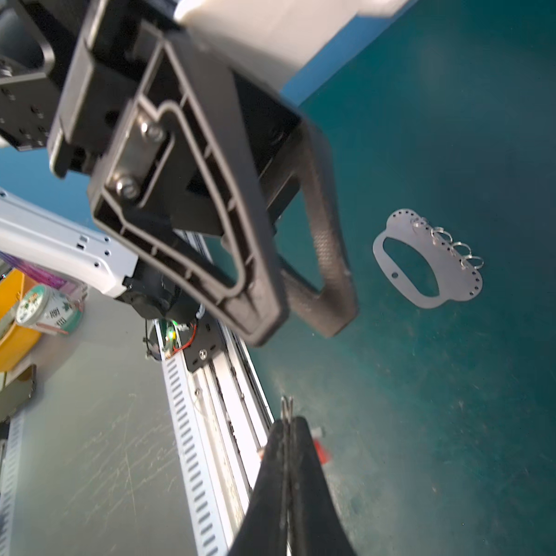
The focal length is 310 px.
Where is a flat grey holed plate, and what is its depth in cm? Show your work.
Position in the image: (415, 293)
Endpoints: (380, 233), (474, 297)
Apparent span = √((474 - 380)² + (297 - 233)²) = 114 px
True span ≈ 14.0 cm
Distance from the camera = focal length · true span / apparent span = 310 · 14.0 / 114 = 38.1 cm
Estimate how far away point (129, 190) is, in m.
0.106
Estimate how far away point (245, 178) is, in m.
0.092
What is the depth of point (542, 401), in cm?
29.0
